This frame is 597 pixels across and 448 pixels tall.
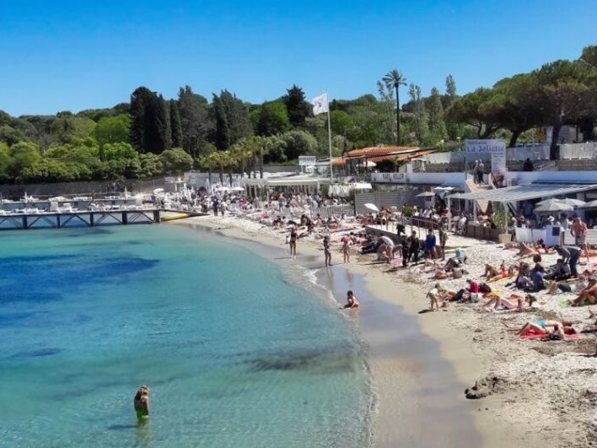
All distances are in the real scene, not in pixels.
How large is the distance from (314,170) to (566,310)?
47727 millimetres

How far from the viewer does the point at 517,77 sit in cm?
5045

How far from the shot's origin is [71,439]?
1267cm

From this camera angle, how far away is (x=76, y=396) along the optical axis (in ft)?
49.4

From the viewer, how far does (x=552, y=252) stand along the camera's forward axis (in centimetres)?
2463

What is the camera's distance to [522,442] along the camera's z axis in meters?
10.8

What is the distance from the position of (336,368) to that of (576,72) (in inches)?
1273

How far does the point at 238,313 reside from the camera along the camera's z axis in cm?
2278

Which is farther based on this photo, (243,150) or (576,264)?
(243,150)

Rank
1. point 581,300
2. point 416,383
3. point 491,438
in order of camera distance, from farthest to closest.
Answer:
1. point 581,300
2. point 416,383
3. point 491,438

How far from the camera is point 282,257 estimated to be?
3524 centimetres

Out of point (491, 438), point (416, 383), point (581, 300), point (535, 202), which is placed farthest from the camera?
point (535, 202)

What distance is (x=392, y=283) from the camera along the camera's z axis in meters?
25.2

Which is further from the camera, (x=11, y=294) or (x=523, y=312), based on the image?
(x=11, y=294)

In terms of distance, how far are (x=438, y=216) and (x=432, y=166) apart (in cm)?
1148

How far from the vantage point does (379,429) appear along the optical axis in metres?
12.3

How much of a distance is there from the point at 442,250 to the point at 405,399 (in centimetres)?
1392

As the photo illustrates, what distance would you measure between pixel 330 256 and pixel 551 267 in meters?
12.4

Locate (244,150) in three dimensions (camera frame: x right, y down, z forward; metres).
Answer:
(-5.71, -7.69, 77.06)

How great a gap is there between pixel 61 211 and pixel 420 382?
5593 cm

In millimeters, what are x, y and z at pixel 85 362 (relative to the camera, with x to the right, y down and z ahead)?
(-5193, 3373, 17827)

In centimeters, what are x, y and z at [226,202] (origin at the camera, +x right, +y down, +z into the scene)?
(-638, -187, 6503)
